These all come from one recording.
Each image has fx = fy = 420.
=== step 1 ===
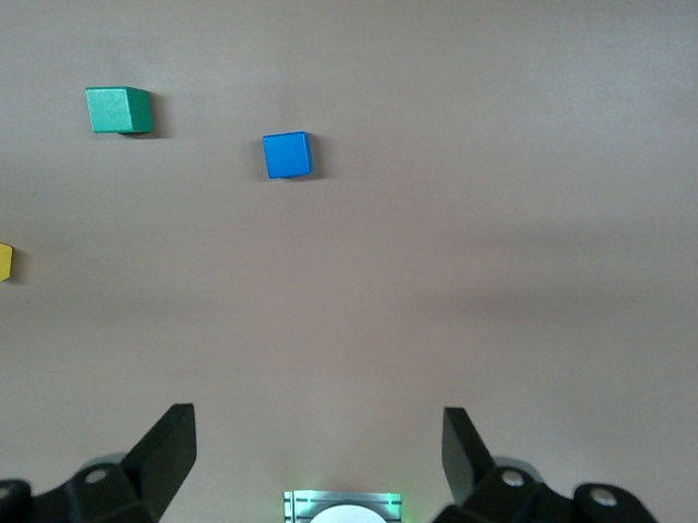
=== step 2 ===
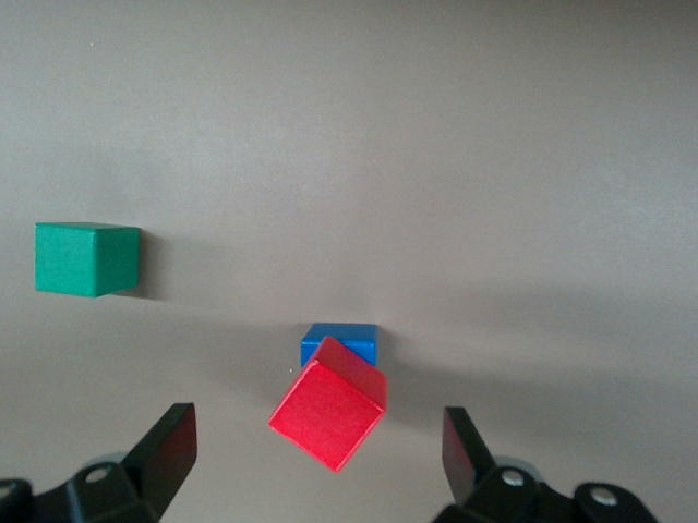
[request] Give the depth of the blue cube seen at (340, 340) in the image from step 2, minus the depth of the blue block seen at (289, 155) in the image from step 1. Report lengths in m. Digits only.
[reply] -0.212
